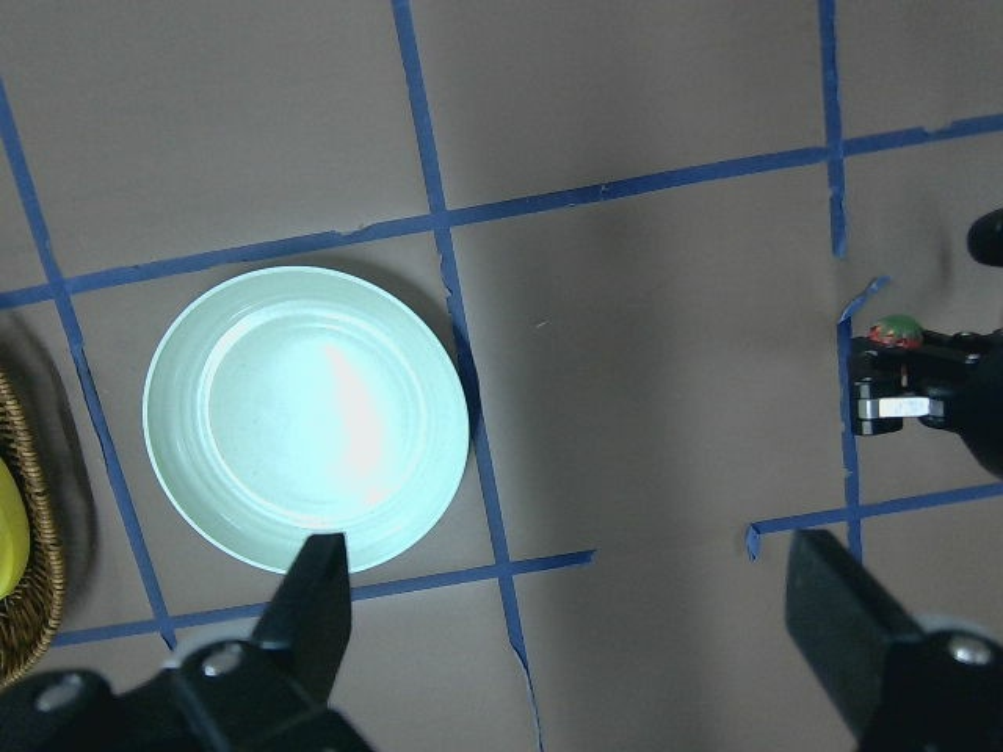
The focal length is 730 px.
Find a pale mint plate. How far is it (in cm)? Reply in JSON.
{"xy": [304, 408], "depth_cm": 46.4}
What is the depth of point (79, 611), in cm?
50.3
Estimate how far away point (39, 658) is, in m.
0.47
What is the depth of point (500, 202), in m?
0.44
